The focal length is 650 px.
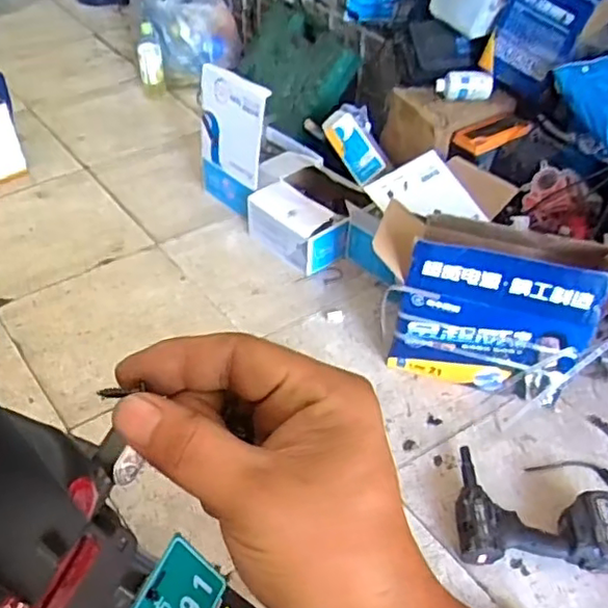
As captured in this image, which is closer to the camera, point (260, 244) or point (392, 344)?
point (392, 344)

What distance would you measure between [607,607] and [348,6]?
1.573m

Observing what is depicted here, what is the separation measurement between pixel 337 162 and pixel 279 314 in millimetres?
445

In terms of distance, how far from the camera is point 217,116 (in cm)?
157.8

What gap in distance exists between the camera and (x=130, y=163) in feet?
6.064

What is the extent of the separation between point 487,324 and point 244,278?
0.570 m

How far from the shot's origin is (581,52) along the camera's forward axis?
1.524 meters

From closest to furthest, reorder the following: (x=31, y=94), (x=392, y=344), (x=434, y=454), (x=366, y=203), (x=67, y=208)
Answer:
(x=434, y=454)
(x=392, y=344)
(x=366, y=203)
(x=67, y=208)
(x=31, y=94)

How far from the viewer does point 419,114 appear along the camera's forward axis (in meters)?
1.600

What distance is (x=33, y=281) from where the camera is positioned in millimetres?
1484

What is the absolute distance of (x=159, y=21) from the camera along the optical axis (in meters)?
2.066

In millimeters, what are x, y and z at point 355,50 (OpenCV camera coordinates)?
(126, -640, 1865)

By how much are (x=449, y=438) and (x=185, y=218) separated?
83.7 cm

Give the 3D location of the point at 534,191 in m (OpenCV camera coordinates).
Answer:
(0.505, -0.232, 1.557)

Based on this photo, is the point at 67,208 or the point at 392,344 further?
the point at 67,208

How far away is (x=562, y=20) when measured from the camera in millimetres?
1471

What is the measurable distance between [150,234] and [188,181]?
283 mm

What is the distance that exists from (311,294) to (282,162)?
1.124ft

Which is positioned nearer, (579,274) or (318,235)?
(579,274)

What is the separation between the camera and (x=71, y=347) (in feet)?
4.289

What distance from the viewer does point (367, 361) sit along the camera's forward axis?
130.1 cm

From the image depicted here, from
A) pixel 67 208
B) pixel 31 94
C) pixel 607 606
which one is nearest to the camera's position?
pixel 607 606

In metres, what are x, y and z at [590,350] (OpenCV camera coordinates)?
(0.480, 0.088, 1.139)
